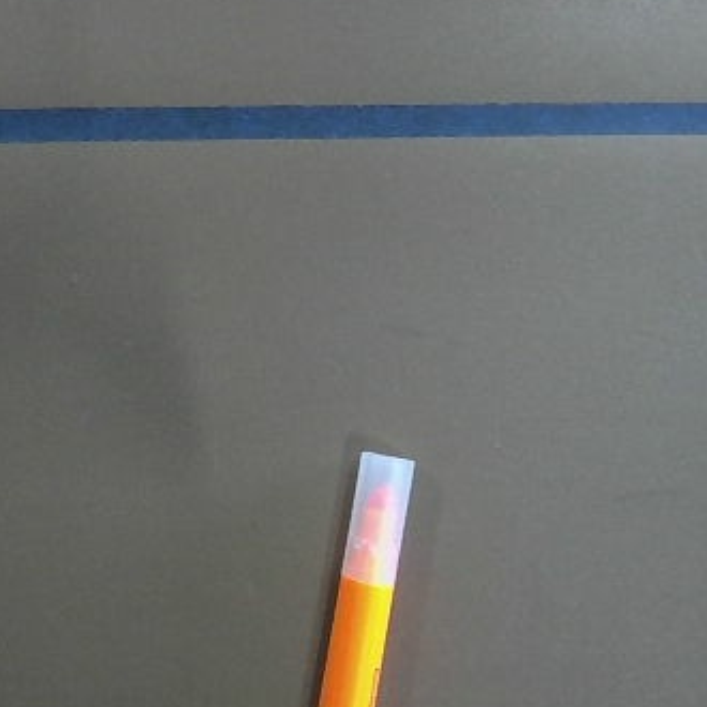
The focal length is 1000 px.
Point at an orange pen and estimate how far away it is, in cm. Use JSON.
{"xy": [350, 682], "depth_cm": 28.2}
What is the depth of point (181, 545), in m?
0.286
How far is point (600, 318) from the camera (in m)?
0.301
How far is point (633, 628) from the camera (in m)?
0.295
